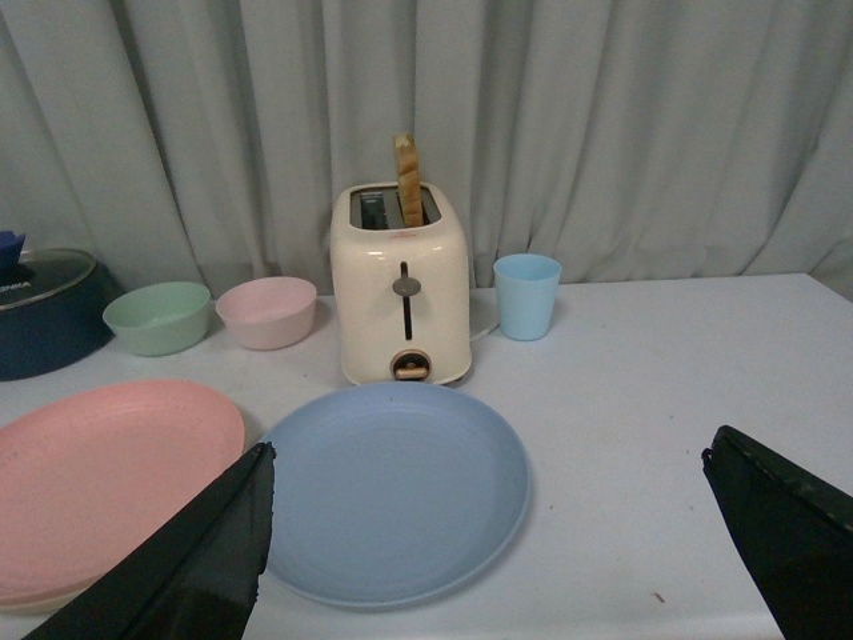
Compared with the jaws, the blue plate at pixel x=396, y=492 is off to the left.
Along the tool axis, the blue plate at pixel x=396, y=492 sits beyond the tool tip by twenty-three centimetres.
